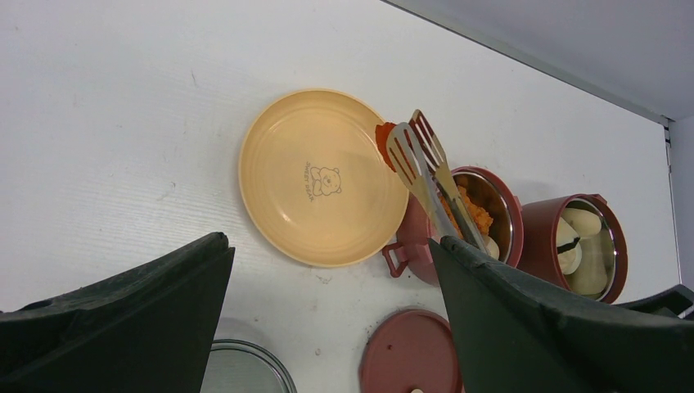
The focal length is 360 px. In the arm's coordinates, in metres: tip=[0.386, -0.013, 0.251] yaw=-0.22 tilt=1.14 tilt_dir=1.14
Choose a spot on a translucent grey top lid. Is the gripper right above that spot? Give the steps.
Translucent grey top lid: pixel (244, 370)
Where the gripper would land: (244, 260)
Gap right in the picture ≈ 0.003 m
Gap up in the picture ≈ -0.102 m
Picture right, in the arm's axes = (cos(yaw), sin(yaw)) = (cos(-0.22), sin(-0.22)) = (0.976, -0.218)
Picture up, in the arm's axes = (-sin(yaw), cos(yaw)) = (0.218, 0.976)
Move = gap right * picture right + gap up * picture up = 0.003 * (0.976, -0.218) + (-0.102) * (0.218, 0.976) = (-0.019, -0.100) m
New position = tip + move = (0.386, -0.013) + (-0.019, -0.100) = (0.367, -0.113) m
Distance to move = sqrt((-0.019)^2 + (-0.100)^2) = 0.102 m
Lined up (within 0.02 m)? 0.102 >= 0.02, so no
